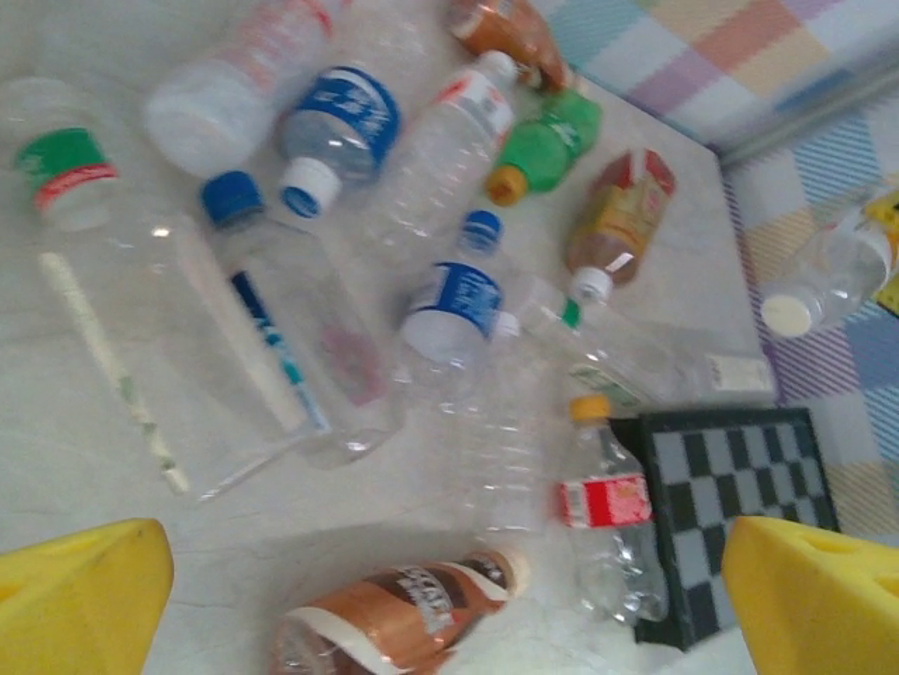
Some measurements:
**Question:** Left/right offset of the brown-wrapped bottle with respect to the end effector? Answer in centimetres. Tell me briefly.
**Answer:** Close to 1.7 cm to the left.

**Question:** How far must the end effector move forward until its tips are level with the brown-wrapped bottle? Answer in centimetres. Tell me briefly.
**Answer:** Around 10.9 cm to go.

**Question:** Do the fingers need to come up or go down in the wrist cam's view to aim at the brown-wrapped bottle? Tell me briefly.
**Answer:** Direction: down.

